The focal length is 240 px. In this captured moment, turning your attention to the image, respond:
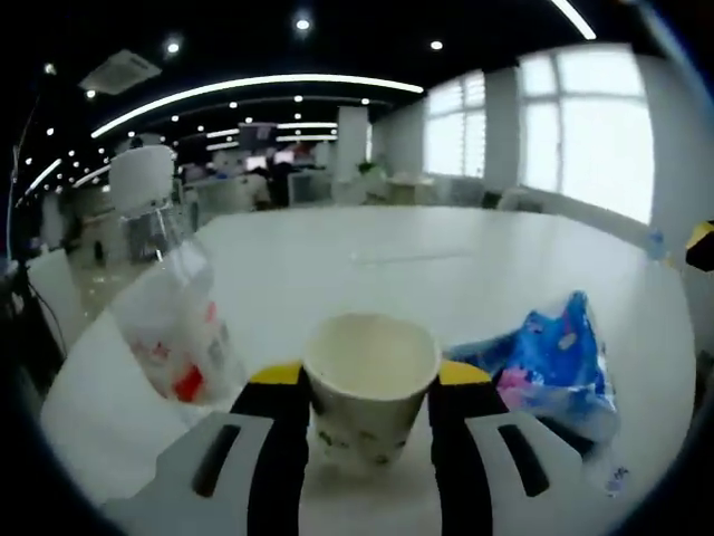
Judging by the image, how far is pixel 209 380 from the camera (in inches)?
3.07

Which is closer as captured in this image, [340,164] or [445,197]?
[445,197]

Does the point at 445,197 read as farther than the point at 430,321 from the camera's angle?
Yes

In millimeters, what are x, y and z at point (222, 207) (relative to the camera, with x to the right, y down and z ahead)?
(-1360, -521, 1909)

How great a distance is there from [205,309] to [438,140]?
4508 millimetres

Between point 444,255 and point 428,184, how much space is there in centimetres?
291.5

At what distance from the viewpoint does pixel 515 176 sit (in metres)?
2.35

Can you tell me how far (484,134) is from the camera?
267.8 cm

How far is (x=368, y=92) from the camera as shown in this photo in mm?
4253

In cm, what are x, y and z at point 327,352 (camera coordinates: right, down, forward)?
(-1.7, 4.0, 9.8)

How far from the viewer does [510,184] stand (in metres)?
2.46

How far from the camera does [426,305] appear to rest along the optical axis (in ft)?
0.94

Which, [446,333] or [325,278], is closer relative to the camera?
[446,333]

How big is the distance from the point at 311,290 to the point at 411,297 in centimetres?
13.3

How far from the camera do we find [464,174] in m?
3.30

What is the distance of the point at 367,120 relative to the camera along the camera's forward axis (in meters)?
5.03

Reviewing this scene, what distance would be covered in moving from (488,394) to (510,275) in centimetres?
37.4

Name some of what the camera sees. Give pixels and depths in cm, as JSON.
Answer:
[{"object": "paper cup", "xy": [370, 379], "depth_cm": 8.8}, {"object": "plastic bottle", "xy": [167, 306], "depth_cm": 6.6}, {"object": "white table", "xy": [368, 268], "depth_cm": 39.0}, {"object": "blue packet", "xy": [552, 362], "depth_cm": 11.5}]
